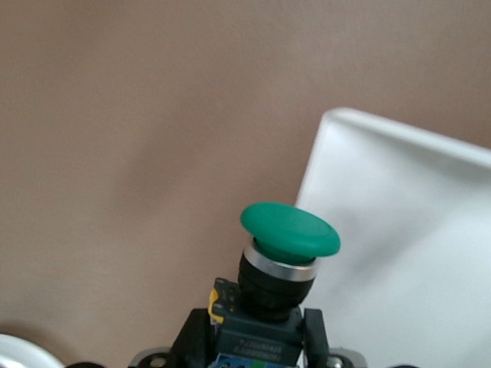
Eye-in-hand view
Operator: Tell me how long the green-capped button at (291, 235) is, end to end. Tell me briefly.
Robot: The actual length of the green-capped button at (291, 235) is close to 37 mm.
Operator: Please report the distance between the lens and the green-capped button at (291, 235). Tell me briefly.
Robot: In this image, the depth of the green-capped button at (291, 235) is roughly 141 mm.
